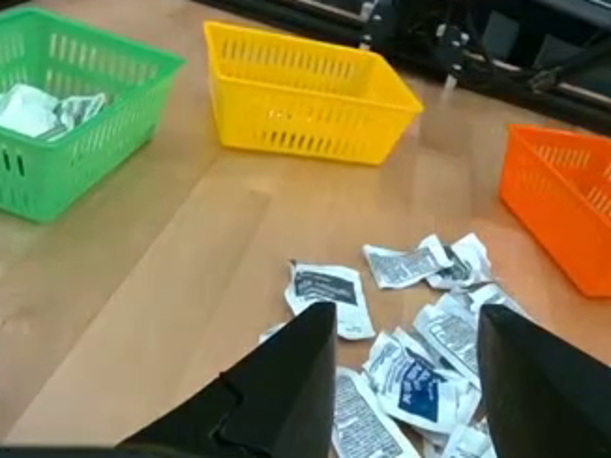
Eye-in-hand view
Hey, how wide's the yellow bin at (312,98)?
Probably around 14.3 cm.
Estimate the camera's range to the white packet at (373,449).
Around 24.2 cm.
Please report the distance between the lens and the yellow bin at (312,98).
Looks like 40.8 cm.
